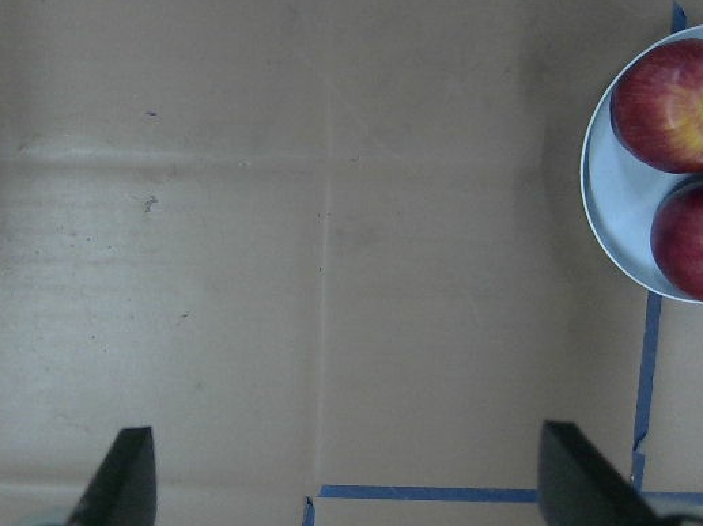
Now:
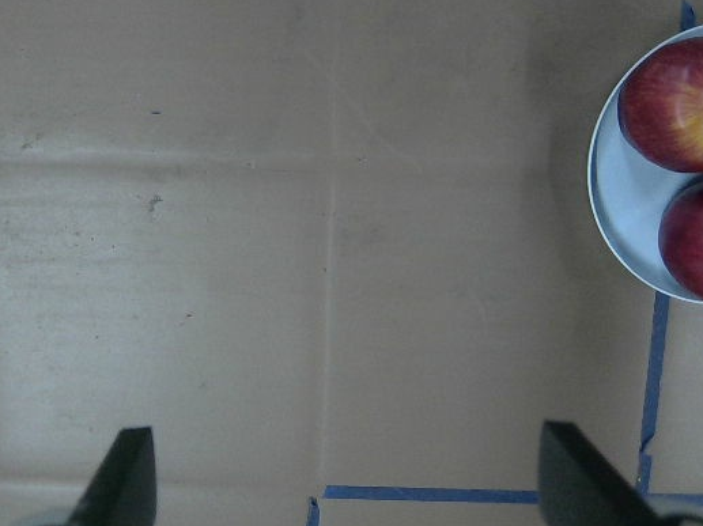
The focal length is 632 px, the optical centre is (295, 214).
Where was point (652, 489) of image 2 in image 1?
[644, 488]
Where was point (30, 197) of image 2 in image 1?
[26, 198]
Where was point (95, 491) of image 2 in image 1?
on the gripper
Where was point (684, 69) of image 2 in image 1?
[675, 71]
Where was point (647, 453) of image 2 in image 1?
[640, 451]
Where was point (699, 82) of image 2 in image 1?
[689, 83]
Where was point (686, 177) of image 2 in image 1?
[677, 177]
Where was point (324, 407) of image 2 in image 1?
[319, 406]
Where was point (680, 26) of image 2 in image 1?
[671, 28]
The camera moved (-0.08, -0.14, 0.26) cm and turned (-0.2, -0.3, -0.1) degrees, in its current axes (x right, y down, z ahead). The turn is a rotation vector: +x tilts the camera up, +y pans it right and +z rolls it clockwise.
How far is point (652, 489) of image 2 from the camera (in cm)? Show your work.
Match in image 1: (644, 488)
Lens distortion: small
With the camera's turn undone = (644, 488) rotated by (0.2, 0.3, 0.1) degrees = (647, 487)
Parallax in x = 647 - 652 = -5 px, too small to triangulate
Depth by eye ≈ 45.3 cm
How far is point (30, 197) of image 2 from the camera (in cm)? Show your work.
Match in image 1: (26, 198)
Lens distortion: small
With the camera's turn undone = (26, 198) rotated by (0.2, 0.3, 0.1) degrees = (30, 195)
Parallax in y = 195 - 197 = -2 px, too small to triangulate
Depth by eye ≈ 43.0 cm
